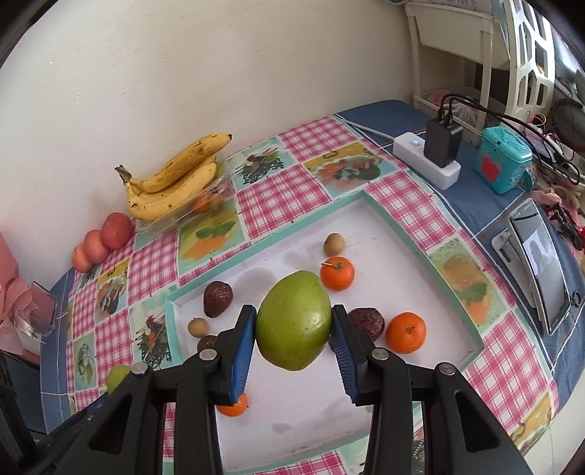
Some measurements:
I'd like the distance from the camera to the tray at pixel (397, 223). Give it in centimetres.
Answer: approx. 23.3 centimetres
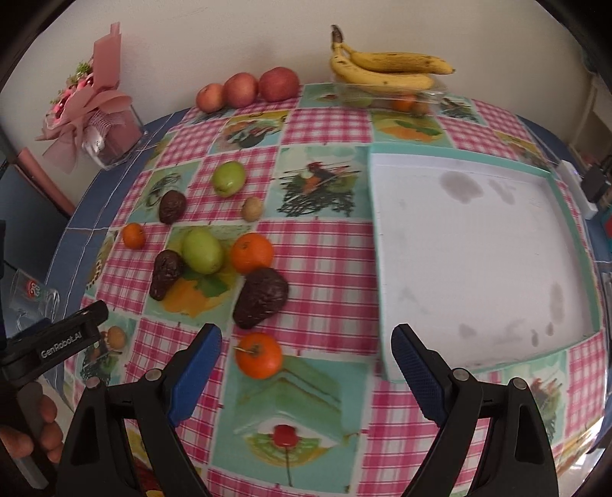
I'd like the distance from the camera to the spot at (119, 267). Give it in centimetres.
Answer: approx. 25.2 centimetres
